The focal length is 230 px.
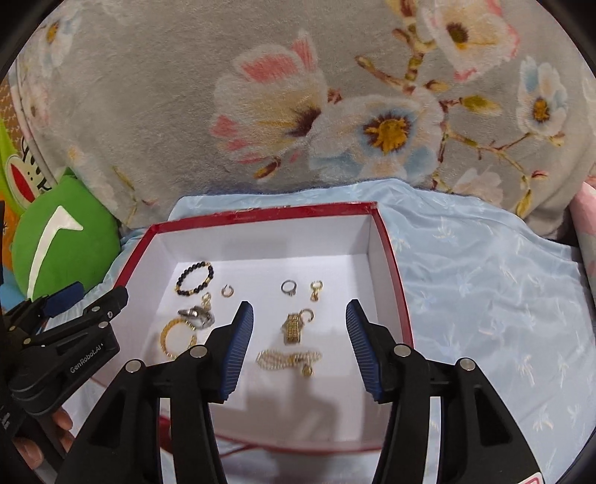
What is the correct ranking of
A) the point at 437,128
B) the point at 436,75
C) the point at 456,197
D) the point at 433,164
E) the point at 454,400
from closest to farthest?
1. the point at 454,400
2. the point at 436,75
3. the point at 437,128
4. the point at 433,164
5. the point at 456,197

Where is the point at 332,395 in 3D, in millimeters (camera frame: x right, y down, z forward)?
(33, 148, 201)

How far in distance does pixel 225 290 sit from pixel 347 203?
20.1 cm

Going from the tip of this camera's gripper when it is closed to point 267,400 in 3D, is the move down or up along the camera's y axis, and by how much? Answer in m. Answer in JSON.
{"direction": "down", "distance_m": 0.121}

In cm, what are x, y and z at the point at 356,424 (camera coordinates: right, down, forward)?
(5.6, 17.3, 17.6)

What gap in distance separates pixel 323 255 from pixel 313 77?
24.3 centimetres

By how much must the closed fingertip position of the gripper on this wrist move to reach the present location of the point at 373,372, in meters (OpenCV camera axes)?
(0.025, 0.006, -0.060)

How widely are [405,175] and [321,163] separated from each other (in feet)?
0.476

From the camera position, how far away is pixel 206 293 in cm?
31.1

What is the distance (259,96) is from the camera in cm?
25.1

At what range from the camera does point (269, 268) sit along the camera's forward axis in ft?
1.073

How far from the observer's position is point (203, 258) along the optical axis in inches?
13.72

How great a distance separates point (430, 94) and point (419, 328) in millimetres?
307

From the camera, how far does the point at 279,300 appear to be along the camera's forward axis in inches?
11.40

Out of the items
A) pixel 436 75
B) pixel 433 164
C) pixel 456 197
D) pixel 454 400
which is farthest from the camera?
pixel 456 197

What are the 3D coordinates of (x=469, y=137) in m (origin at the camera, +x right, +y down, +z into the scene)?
(0.267, -0.178, 0.258)

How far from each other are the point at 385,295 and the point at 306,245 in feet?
0.431

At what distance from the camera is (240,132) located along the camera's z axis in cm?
29.8

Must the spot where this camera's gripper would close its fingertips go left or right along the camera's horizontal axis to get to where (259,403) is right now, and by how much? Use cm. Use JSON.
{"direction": "left", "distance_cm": 4.4}

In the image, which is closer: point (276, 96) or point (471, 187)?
point (276, 96)

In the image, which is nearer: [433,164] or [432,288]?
[432,288]

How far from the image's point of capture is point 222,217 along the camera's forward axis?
28.7cm

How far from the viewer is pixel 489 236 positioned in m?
0.282

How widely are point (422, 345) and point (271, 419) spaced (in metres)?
0.188

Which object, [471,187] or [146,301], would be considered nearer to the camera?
[146,301]

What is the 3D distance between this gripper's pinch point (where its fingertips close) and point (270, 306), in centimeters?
16.4

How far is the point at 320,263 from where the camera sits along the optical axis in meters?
0.321
